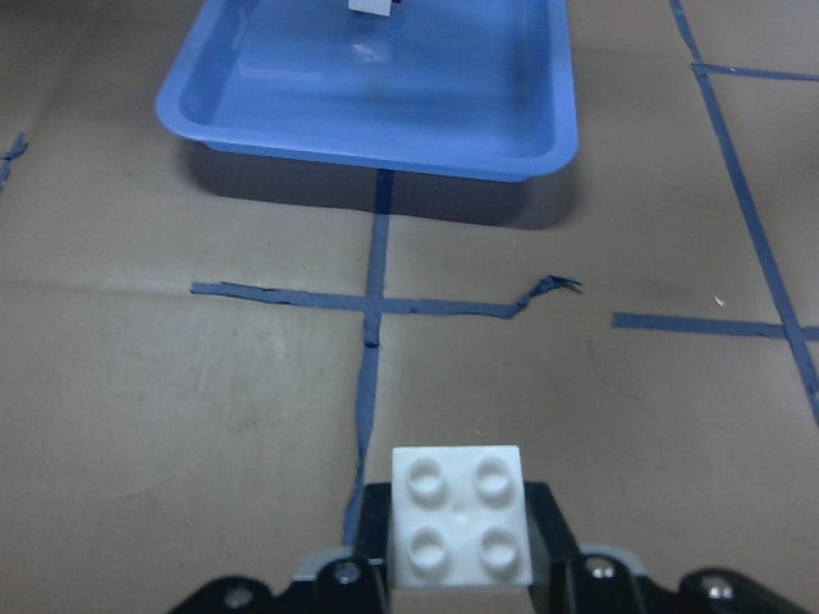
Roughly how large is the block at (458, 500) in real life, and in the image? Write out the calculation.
Real size ≈ 3.1 cm
Endpoints: (457, 446), (461, 586)
Size in the image = √((461 - 457)² + (586 - 446)²) = 140 px
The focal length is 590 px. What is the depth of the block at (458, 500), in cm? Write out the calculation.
Depth = focal length · real size / size in the image = 590 · 3.1 / 140 = 13.1 cm
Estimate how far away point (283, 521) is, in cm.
27.0
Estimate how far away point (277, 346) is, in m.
0.318
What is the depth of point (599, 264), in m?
0.358
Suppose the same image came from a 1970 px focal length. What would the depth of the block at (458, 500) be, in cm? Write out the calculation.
Depth = focal length · real size / size in the image = 1970 · 3.1 / 140 = 43.6 cm
